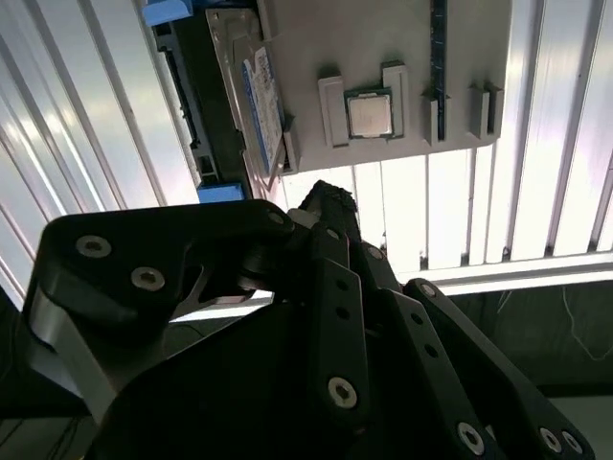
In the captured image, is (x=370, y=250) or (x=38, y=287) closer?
(x=38, y=287)

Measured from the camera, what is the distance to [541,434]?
0.259 ft

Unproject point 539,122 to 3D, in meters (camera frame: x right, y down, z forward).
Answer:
(0.190, -0.085, 0.304)

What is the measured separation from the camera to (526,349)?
1.497 metres

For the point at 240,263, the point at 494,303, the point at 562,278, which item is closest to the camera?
the point at 240,263

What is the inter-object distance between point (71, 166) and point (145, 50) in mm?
130

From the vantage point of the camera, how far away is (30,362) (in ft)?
0.276

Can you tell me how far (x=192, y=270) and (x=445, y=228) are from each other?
0.308 m

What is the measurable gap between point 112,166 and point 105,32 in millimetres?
110

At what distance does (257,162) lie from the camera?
185 mm

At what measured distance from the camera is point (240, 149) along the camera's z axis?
163 mm

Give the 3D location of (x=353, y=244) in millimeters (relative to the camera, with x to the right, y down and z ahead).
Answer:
(17, 6, 133)

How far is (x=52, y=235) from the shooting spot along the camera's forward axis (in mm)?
73

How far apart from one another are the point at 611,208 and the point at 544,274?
0.084 meters

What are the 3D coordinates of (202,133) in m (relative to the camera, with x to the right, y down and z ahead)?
(-0.043, -0.039, 0.160)

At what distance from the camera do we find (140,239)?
3.25 inches

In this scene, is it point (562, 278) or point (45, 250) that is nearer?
point (45, 250)

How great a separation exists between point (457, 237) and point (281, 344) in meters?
0.320

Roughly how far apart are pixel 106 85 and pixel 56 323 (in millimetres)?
285

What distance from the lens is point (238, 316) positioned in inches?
17.34

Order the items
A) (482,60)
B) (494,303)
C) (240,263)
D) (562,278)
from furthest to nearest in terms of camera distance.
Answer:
(494,303), (562,278), (482,60), (240,263)

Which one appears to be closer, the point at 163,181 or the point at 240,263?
the point at 240,263

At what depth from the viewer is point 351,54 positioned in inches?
10.82
